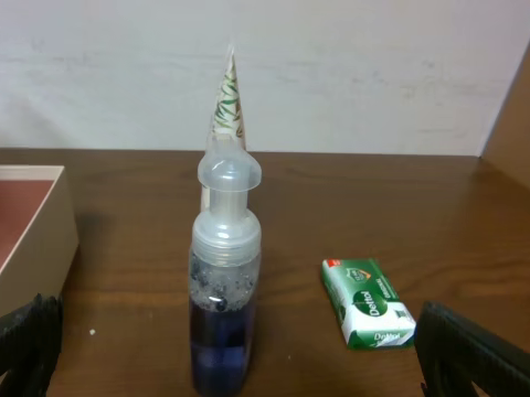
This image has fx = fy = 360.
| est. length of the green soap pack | 3.3 in |
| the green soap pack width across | 2.1 in |
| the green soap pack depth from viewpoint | 11.1 in |
